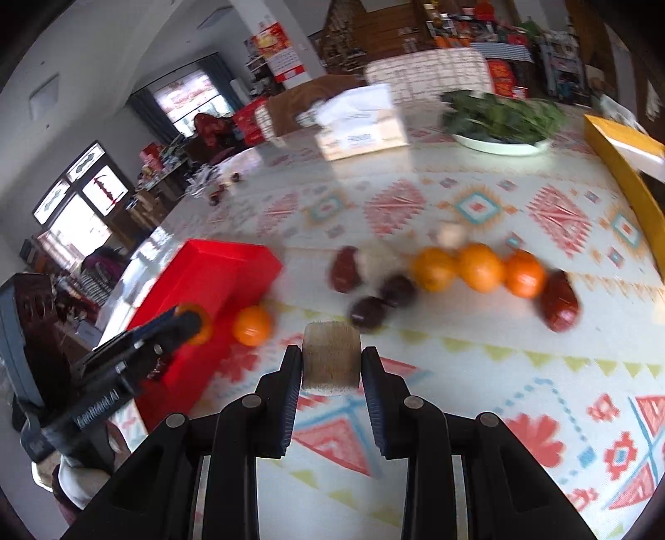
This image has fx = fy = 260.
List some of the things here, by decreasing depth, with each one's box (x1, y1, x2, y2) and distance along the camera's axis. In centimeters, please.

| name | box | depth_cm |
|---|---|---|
| white patterned chair | [255, 104, 276, 141] | 88.1 |
| tissue box | [315, 109, 408, 161] | 36.1 |
| red plastic tray | [128, 239, 282, 431] | 31.7 |
| white plate | [453, 135, 552, 156] | 23.4 |
| orange fruit | [232, 306, 273, 347] | 21.0 |
| dark purple round fruit | [329, 246, 362, 293] | 20.4 |
| dark purple round fruit | [349, 297, 387, 332] | 17.4 |
| dark purple round fruit | [379, 274, 417, 308] | 17.3 |
| orange fruit | [410, 247, 457, 292] | 16.4 |
| orange fruit | [458, 243, 505, 293] | 14.7 |
| orange fruit | [505, 250, 547, 299] | 13.1 |

